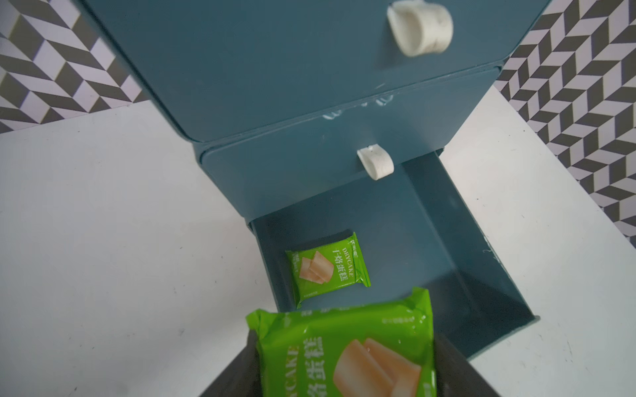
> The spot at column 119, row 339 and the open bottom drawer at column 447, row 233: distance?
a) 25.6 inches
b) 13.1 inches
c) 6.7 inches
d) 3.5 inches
b)
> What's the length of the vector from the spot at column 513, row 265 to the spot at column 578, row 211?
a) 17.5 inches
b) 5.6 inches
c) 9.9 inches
b)
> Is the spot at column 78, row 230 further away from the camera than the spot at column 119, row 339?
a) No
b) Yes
b)
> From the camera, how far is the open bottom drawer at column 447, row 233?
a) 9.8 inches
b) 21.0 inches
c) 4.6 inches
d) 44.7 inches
a)
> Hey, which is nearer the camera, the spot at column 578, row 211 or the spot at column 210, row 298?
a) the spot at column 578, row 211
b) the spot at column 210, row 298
b)
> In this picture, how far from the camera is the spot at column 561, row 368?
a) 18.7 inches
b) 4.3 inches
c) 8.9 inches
c)
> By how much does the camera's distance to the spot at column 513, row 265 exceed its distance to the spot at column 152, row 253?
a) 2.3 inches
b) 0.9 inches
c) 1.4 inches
c)
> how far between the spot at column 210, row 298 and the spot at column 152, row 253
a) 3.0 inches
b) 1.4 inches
a)
